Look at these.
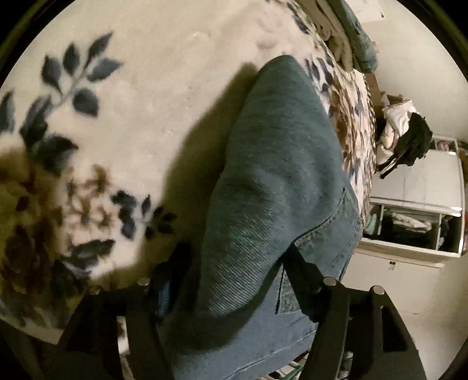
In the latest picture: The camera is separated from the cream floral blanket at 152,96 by 0.081 metres.
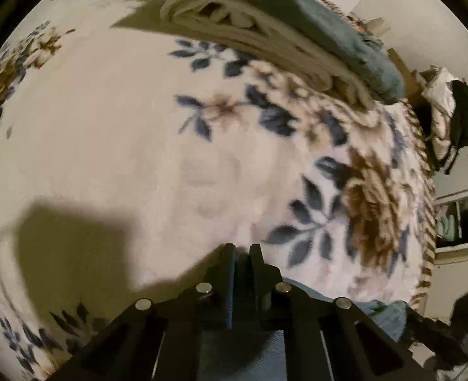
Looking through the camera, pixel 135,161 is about 0.113 metres away.
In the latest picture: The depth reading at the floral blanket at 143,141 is 0.116 metres.
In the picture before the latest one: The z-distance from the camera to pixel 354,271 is 2.320 metres.
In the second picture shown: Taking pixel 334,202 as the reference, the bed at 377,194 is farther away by 0.031 metres.
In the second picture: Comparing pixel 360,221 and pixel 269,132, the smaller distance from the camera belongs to pixel 269,132.
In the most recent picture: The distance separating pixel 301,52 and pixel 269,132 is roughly 0.104 metres.
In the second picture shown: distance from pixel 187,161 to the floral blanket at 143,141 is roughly 0.033 metres
